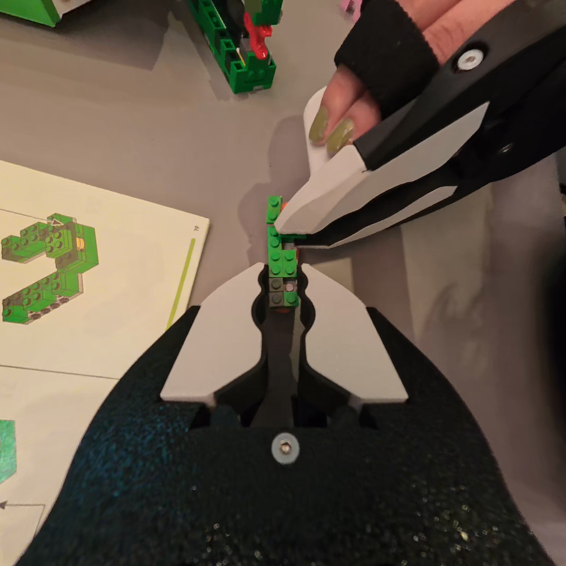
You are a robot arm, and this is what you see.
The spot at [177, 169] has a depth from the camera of 15.1 centimetres.
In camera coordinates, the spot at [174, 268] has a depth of 13.7 centimetres.
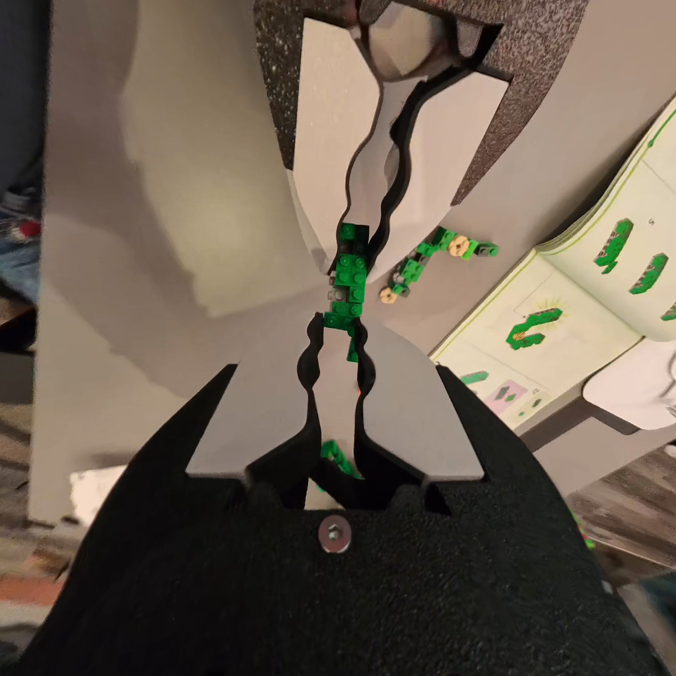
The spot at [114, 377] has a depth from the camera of 31.9 centimetres.
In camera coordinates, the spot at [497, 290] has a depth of 26.8 centimetres.
